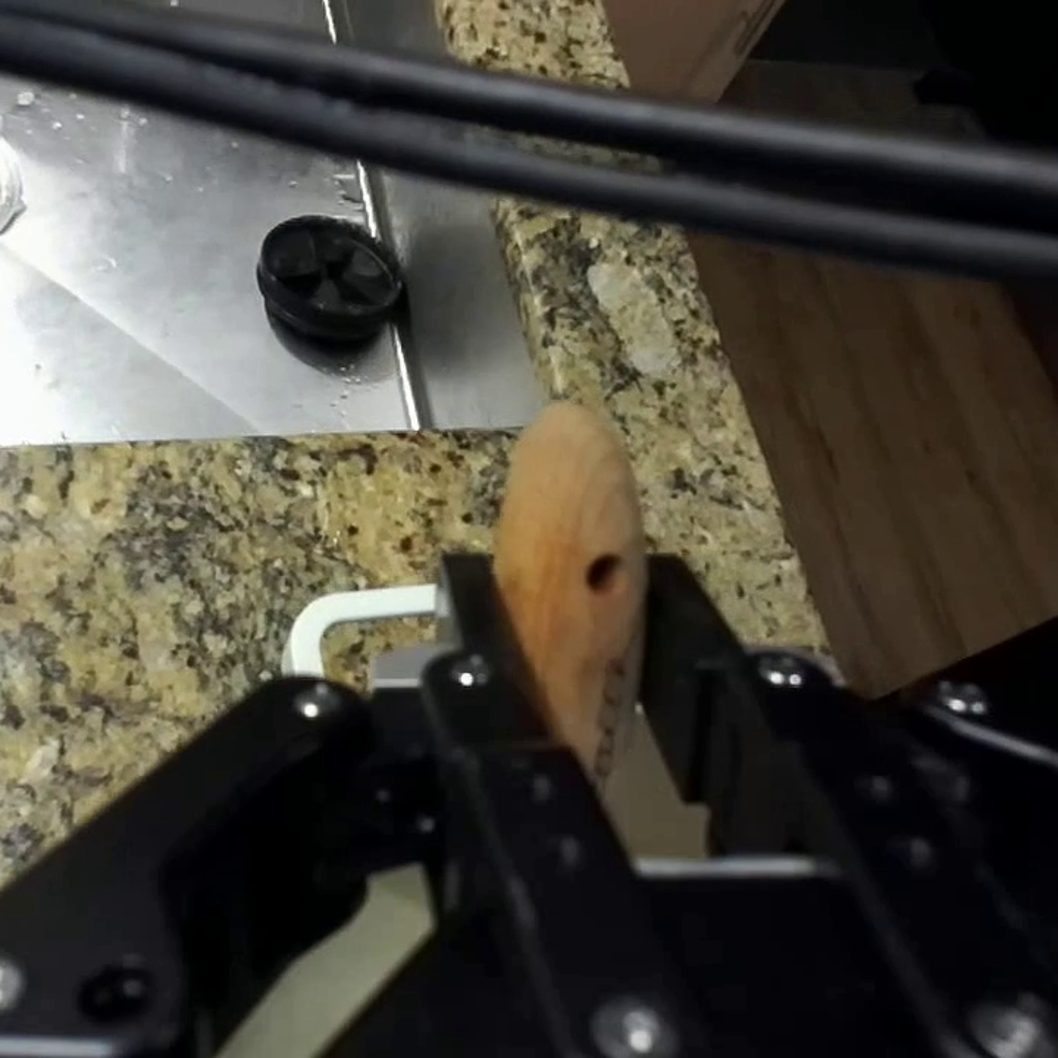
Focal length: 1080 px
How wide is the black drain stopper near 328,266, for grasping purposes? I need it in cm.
8.5 centimeters.
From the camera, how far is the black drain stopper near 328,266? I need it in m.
0.628 meters.
